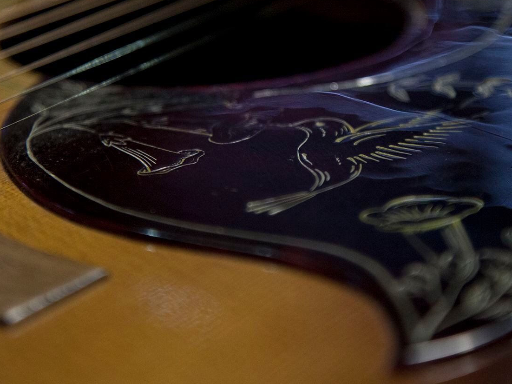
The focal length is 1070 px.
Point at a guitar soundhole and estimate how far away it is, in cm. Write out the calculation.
Location: (236, 37)
Endpoints: (15, 59), (408, 16)
Apparent size = sqrt((408 - 15)^2 + (59 - 16)^2) = 395 px
True size ≈ 9.9 cm
Distance = focal length * true size / apparent size = 1070 * 9.9 / 395 = 26.8 cm
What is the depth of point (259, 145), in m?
0.196
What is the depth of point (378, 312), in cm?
15.9
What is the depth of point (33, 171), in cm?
19.1
